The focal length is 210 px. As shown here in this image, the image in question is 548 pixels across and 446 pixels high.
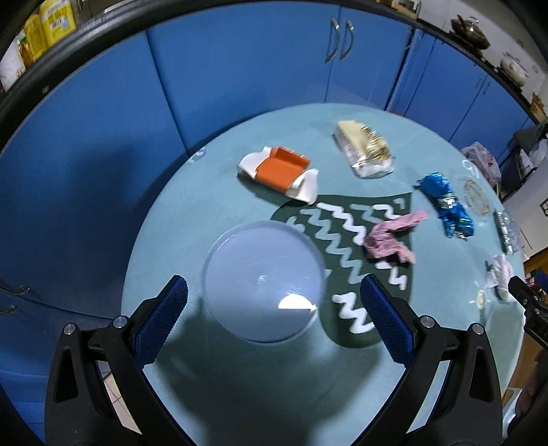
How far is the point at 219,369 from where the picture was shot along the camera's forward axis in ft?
0.41

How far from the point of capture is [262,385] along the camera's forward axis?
12.1 cm

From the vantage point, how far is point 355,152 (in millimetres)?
210

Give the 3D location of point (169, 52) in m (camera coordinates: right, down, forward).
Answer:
(-0.111, -0.179, 0.152)

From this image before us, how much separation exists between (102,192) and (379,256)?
12.13 inches

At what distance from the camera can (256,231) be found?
0.13 meters

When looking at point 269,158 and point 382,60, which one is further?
point 382,60

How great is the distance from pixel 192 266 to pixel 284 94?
337 millimetres

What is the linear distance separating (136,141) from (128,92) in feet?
0.21

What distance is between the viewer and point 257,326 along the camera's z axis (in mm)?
100

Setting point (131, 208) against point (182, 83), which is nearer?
point (182, 83)

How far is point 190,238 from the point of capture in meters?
0.18

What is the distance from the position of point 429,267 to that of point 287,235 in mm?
152

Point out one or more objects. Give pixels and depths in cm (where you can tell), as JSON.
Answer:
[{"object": "clear round plastic bowl", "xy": [263, 281]}, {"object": "teal bench", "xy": [219, 377], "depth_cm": 12.3}]

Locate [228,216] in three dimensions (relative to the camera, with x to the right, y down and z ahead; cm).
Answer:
(-4.1, -0.3, 18.6)

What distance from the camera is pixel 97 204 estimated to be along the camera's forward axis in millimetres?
201

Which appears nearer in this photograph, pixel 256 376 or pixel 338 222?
pixel 256 376

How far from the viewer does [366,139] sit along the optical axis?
20.3 centimetres
